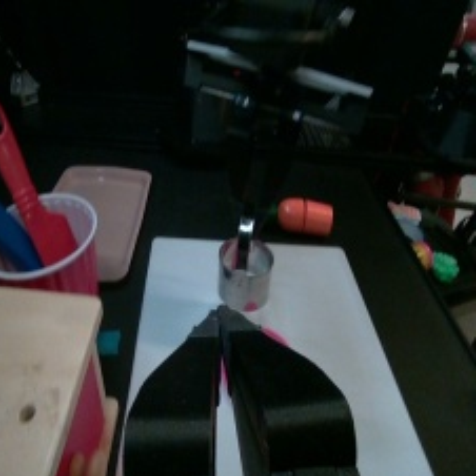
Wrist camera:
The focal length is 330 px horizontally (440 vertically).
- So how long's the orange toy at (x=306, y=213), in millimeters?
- Approximately 72 millimeters.
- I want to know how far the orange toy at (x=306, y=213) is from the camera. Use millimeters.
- The camera is 458 millimeters from the orange toy at (x=306, y=213).
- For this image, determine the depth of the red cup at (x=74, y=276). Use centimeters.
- Roughly 26.8 centimeters from the viewpoint.
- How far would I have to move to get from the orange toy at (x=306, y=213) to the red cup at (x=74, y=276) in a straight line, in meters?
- Just about 0.317 meters.
